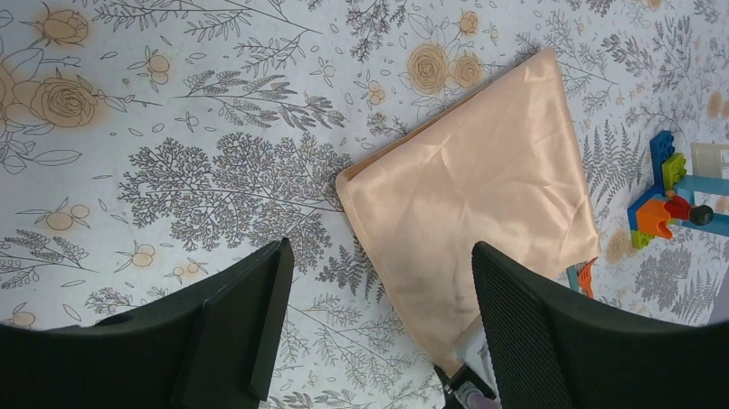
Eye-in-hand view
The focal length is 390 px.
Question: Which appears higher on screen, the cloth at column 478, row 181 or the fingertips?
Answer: the cloth at column 478, row 181

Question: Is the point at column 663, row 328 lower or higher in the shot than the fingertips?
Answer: lower

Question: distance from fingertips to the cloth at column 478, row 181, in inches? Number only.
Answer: 9.1

